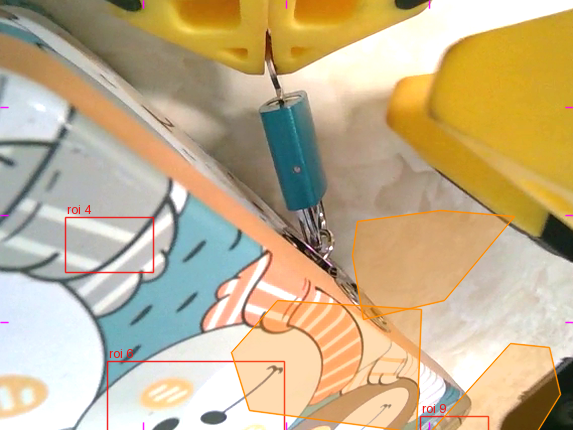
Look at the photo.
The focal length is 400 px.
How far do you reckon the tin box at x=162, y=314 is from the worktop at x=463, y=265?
About 22.7 centimeters, straight-line.
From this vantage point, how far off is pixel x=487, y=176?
Close to 12.3 centimeters.
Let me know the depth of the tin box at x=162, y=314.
The camera is 5.1 centimeters from the tin box at x=162, y=314.
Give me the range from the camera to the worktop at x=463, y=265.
That's 24.1 centimeters.
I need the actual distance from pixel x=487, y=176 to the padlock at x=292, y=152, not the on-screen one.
Roughly 6.9 centimeters in a straight line.
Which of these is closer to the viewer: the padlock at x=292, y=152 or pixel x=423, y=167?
Pretty sure it's the padlock at x=292, y=152.
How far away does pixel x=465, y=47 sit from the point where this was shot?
7.1 centimeters.
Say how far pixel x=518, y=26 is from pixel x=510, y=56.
Approximately 0.5 centimeters.
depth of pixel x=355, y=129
Around 14.5 centimeters.
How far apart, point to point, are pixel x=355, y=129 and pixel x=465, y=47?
Looks like 7.4 centimeters.
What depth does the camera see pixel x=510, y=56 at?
Pixel x=510, y=56 sits about 6.5 centimeters away.
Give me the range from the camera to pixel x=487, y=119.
6.7 centimeters.
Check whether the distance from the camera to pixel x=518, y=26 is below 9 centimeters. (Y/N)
Y
